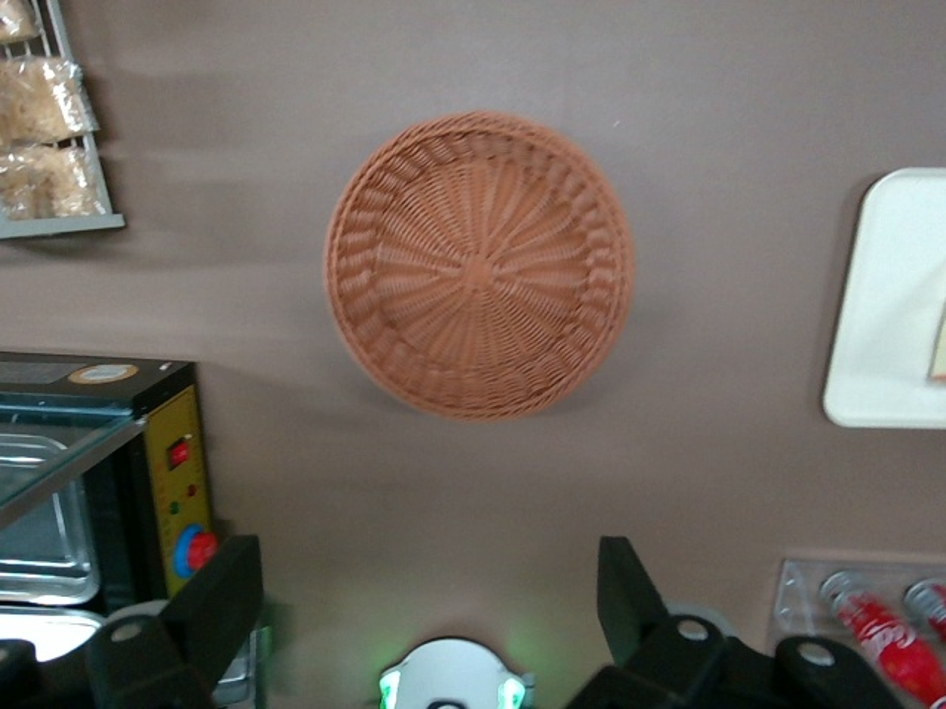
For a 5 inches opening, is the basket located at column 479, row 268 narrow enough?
No
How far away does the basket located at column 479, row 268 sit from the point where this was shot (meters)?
0.582 meters
